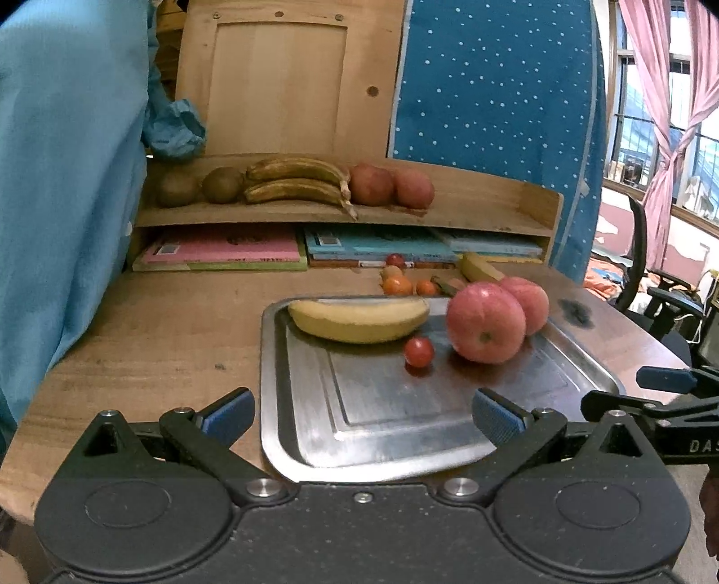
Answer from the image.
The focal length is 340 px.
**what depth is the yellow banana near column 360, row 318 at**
27.3 cm

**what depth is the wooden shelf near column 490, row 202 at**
58.7 cm

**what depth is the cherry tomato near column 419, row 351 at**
25.7 cm

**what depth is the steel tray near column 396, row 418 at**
21.5 cm

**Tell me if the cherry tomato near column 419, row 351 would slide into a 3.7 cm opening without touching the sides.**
Yes

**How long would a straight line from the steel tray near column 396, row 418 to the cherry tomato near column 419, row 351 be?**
6.2 cm

